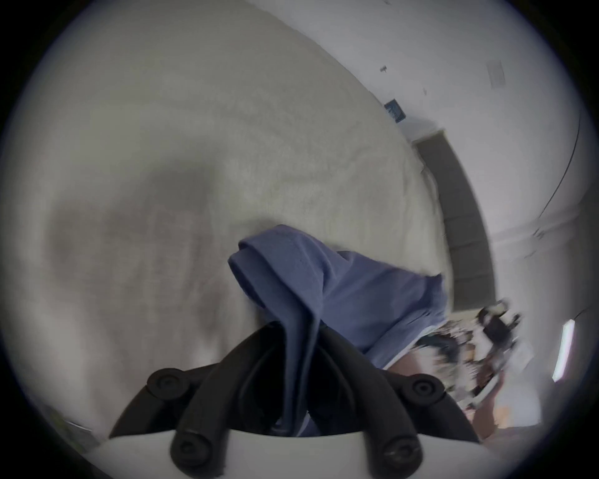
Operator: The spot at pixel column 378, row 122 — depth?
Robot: 538 mm
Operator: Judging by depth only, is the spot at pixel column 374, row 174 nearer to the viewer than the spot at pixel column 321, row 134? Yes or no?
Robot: no
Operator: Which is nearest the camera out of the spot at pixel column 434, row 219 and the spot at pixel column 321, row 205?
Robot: the spot at pixel column 321, row 205
